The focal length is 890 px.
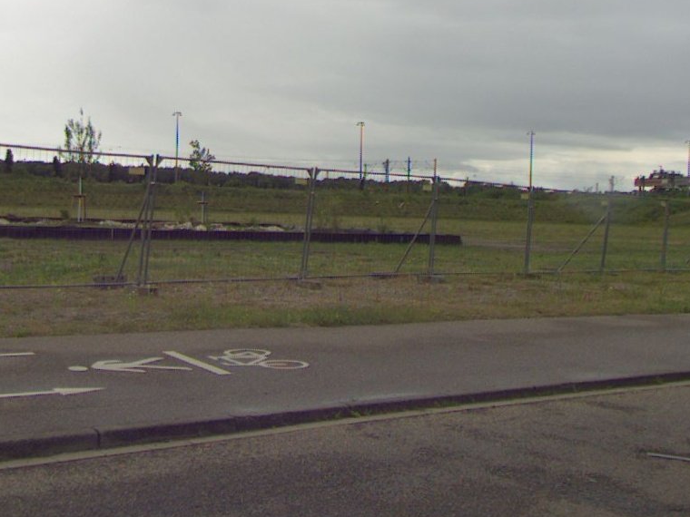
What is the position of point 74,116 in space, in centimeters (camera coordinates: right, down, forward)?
(-1301, -658, 4154)

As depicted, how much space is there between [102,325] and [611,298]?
8.67 meters

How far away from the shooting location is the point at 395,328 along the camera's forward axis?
10.4 meters

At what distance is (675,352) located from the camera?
33.1 ft

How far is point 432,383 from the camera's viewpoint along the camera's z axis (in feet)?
25.1

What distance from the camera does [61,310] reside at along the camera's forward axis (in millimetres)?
10128

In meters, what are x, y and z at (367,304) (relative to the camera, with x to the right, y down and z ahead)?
(0.24, 0.56, 11.77)

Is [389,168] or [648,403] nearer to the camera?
[648,403]

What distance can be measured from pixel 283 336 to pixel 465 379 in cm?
227

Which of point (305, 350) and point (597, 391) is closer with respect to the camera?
point (597, 391)

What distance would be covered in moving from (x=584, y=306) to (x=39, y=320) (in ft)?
26.9

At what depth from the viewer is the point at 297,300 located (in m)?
12.7

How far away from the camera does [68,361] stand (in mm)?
7189

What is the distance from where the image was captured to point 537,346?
9.85m

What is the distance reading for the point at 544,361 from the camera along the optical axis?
29.5 feet

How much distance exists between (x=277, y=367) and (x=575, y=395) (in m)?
2.41

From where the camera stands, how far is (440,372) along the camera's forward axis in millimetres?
8023

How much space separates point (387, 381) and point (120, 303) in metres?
4.72

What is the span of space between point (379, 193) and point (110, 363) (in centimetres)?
3956

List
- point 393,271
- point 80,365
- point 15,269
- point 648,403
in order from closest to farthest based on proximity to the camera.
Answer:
point 80,365, point 648,403, point 15,269, point 393,271

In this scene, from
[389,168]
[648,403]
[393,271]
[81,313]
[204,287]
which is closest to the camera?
[648,403]

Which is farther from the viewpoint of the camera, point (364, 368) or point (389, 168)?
point (389, 168)

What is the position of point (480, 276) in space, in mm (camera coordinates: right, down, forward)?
(2538, 319, 18431)
